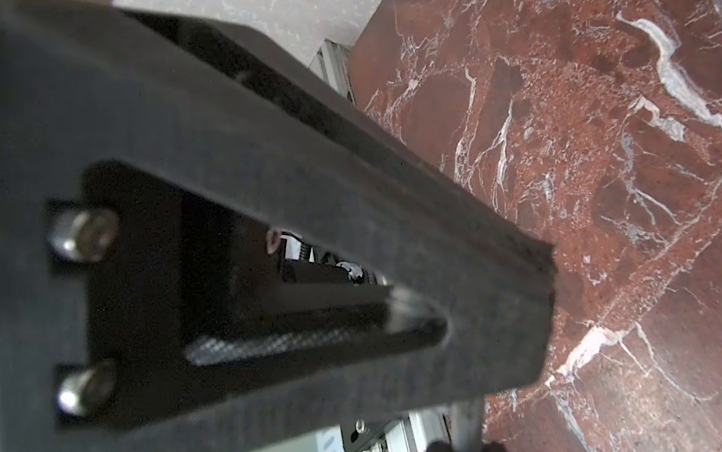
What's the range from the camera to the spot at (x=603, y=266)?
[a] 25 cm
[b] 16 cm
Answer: [a]
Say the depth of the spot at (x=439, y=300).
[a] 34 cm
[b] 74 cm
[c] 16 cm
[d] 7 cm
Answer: [d]
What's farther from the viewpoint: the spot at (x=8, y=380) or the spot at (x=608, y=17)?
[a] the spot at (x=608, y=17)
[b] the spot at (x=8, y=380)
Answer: [a]
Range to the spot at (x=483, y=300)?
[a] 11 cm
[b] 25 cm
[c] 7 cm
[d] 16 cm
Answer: [c]
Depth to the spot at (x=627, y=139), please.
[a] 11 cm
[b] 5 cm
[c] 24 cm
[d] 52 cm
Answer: [c]
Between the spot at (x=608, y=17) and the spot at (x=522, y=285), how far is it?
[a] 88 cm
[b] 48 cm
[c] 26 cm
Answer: [c]
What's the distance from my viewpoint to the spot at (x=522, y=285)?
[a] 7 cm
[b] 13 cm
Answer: [a]
